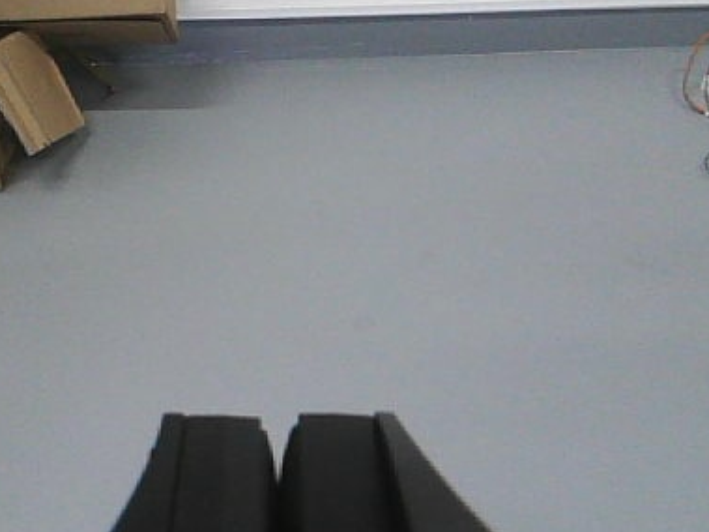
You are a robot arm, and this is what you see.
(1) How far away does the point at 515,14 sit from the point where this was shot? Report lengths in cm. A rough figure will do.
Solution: 227 centimetres
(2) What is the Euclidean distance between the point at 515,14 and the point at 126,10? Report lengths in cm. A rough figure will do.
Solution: 96 centimetres
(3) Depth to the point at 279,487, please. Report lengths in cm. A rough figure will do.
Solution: 12 centimetres
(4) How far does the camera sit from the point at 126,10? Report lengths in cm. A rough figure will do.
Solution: 183 centimetres
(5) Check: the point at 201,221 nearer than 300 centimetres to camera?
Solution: Yes
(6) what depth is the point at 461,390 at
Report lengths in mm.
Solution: 1406 millimetres
